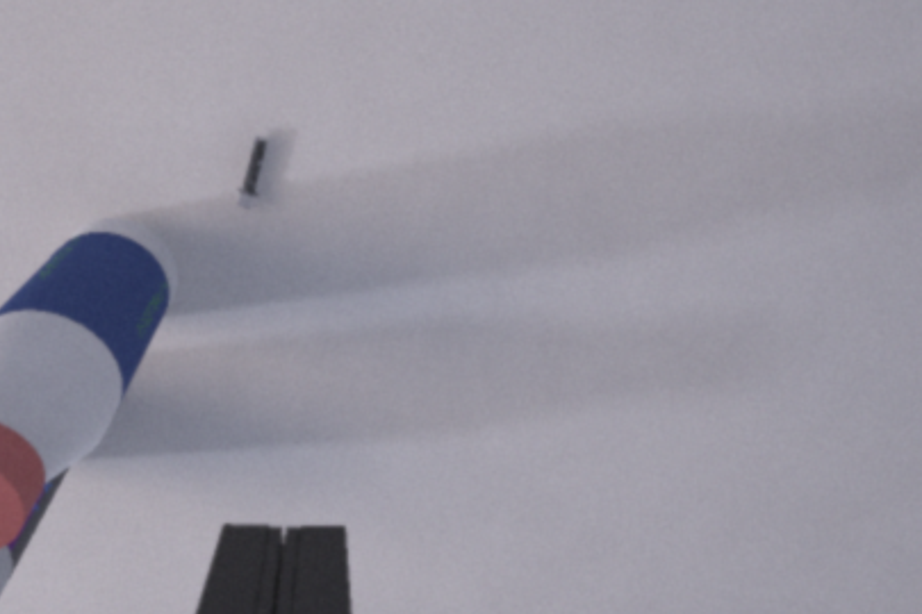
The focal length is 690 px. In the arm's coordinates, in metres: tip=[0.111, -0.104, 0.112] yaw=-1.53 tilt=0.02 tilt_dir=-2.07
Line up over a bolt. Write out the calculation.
Bolt: at (253, 169)
Spot straight below the gripper: (313, 262)
Offset right in the picture ≈ -0.021 m
Offset up in the picture ≈ 0.038 m
Picture right, in the arm's axes = (cos(yaw), sin(yaw)) = (cos(-1.53), sin(-1.53)) = (0.041, -0.999)
Picture up, in the arm's axes = (-sin(yaw), cos(yaw)) = (0.999, 0.041)
Move = offset right × picture right + offset up × picture up = -0.021 × (0.041, -0.999) + 0.038 × (0.999, 0.041) = (0.037, 0.023) m
New position = tip + move = (0.111, -0.104) + (0.037, 0.023) = (0.148, -0.081) m
Length of the move = √(0.037² + 0.023²) = 0.044 m
Lined up before moving (within 0.02 m)? 0.044 ≥ 0.02, so no
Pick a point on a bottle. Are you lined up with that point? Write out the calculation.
Bottle: at (33, 390)
Spot straight below the gripper: (313, 262)
Offset right in the picture ≈ -0.066 m
Offset up in the picture ≈ 0.009 m (measured in the arm's xy plane; from this camera angle, the point appears below the landing spot)
Picture right, in the arm's axes = (cos(yaw), sin(yaw)) = (cos(-1.53), sin(-1.53)) = (0.041, -0.999)
Picture up, in the arm's axes = (-sin(yaw), cos(yaw)) = (0.999, 0.041)
Move = offset right × picture right + offset up × picture up = -0.066 × (0.041, -0.999) + 0.009 × (0.999, 0.041) = (0.006, 0.066) m
New position = tip + move = (0.111, -0.104) + (0.006, 0.066) = (0.117, -0.038) m
Length of the move = √(0.006² + 0.066²) = 0.066 m
Lined up (within 0.02 m)? 0.066 ≥ 0.02, so no
